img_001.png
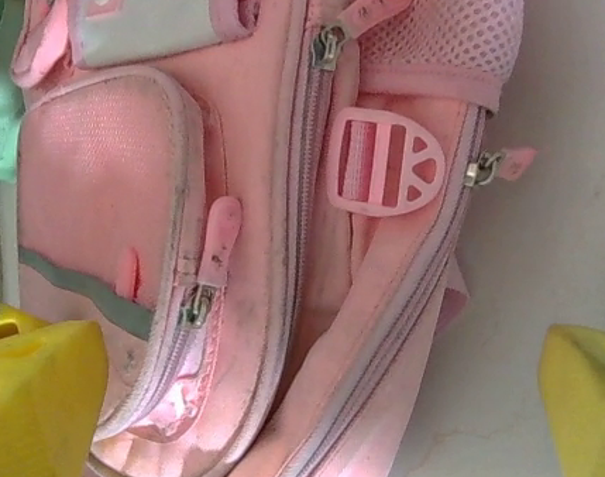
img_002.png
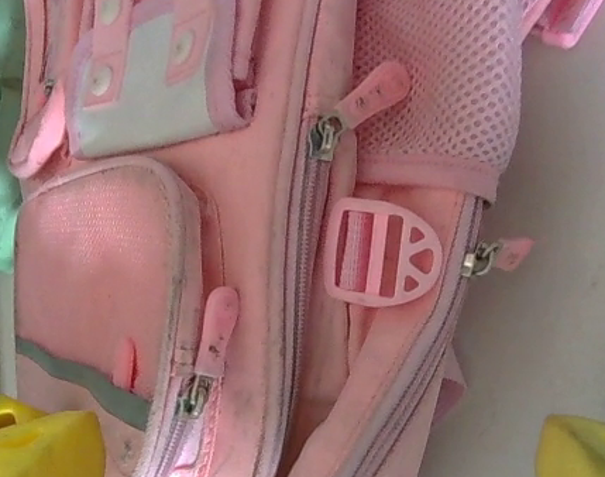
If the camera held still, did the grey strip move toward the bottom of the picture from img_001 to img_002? yes
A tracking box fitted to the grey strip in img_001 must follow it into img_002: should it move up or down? down
